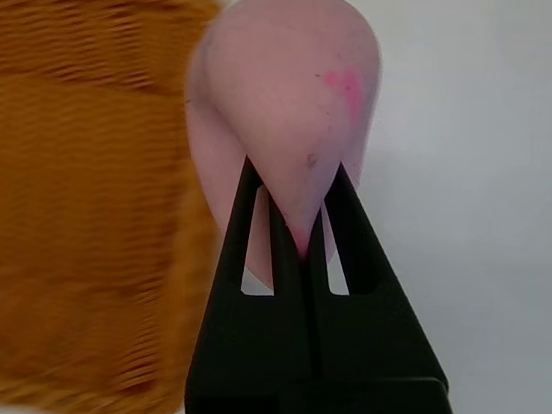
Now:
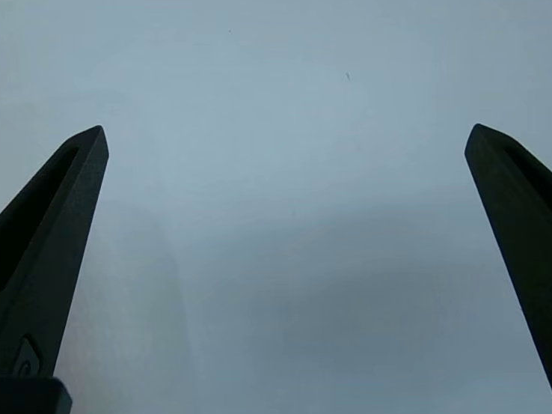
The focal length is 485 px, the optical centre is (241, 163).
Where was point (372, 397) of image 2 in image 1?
[535, 336]
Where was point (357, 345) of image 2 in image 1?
[536, 281]
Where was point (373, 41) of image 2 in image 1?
out of view
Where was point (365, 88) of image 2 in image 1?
out of view
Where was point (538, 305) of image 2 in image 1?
on the gripper
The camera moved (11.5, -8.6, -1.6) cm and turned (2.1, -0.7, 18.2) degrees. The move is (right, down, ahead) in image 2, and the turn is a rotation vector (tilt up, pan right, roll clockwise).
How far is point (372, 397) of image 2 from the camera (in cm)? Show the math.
Same point in image 1: (535, 336)
Lens distortion: small
Corrected for the turn = (535, 336) rotated by (-2.1, 0.7, -18.2) degrees = (589, 254)
Parallax in x = 589 - 372 = 217 px
Pixels from centre = 589 - 241 = 348 px
Depth = (focal length * move right - pixels from centre * move ahead) / parallax = (485 * 11.5 - 348 * (-1.6)) / 217 = (5577.5 - (-556.8)) / 217 = 6134.3 / 217 = 28.3 cm
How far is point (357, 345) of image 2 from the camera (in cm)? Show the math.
Same point in image 1: (536, 281)
Lens distortion: small
Corrected for the turn = (536, 281) rotated by (-2.1, 0.7, -18.2) degrees = (571, 200)
Parallax in x = 571 - 357 = 214 px
Pixels from centre = 571 - 241 = 330 px
Depth = (focal length * move right - pixels from centre * move ahead) / parallax = (485 * 11.5 - 330 * (-1.6)) / 214 = (5577.5 - (-528)) / 214 = 6105.5 / 214 = 28.5 cm
